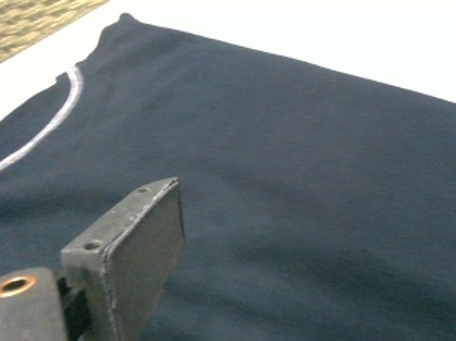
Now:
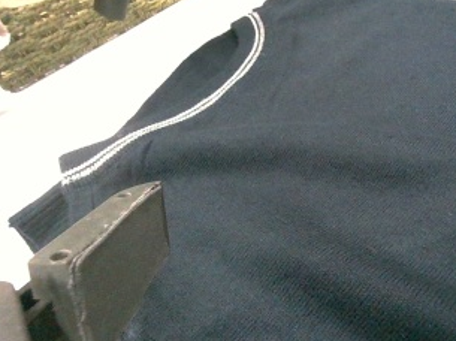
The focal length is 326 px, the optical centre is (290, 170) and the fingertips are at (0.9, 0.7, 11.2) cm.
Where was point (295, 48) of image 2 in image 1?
[105, 98]
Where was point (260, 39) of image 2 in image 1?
[77, 92]
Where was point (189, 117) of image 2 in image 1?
out of view
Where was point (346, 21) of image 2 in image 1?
[154, 69]
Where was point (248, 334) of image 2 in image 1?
out of view
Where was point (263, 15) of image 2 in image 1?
[84, 68]
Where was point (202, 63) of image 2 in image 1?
[23, 118]
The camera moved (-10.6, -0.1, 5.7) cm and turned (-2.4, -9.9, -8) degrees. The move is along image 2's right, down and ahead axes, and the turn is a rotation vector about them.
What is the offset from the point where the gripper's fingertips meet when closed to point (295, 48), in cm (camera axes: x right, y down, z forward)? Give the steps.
In image 1: (105, 98)
Lens distortion: small
Corrected for the turn = (105, 98) rotated by (2.4, 9.9, 8) degrees = (183, 70)
Parallax in x = 183 - 295 = -112 px
Pixels from centre = 183 - 290 = -107 px
Depth = (focal length · move right - pixels from centre · move ahead) / parallax = (326 · (-10.6) - (-107) · 5.7) / (-112) = (-3455.6 - (-609.9)) / (-112) = -2845.7 / (-112) = 25.4 cm
Right of the camera = (x - centre x) · depth / focal length = (295 - 290) · 25.4 / 326 = 0.4 cm
Down from the camera = (y - centre y) · depth / focal length = (48 - 170) · 25.4 / 326 = -9.5 cm
From the fingertips = (right, down, depth) - fingertips = (0.4, -9.5, 25.4) - (0.9, 0.7, 11.2) = (-0.5, -10.2, 14.2) cm
Is that point where the fingertips would close? no
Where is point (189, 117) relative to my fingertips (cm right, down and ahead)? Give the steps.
In image 1: out of view, so can't triangulate
Estimated depth ≈ 21.7 cm
Right of the camera = (x - centre x) · depth / focal length = (189 - 290) · 21.7 / 326 = -6.7 cm
Down from the camera = (y - centre y) · depth / focal length = (117 - 170) · 21.7 / 326 = -3.5 cm
From the fingertips = (right, down, depth) - fingertips = (-6.7, -3.5, 21.7) - (0.9, 0.7, 11.2) = (-7.6, -4.2, 10.5) cm
Is that point where the fingertips would close? no
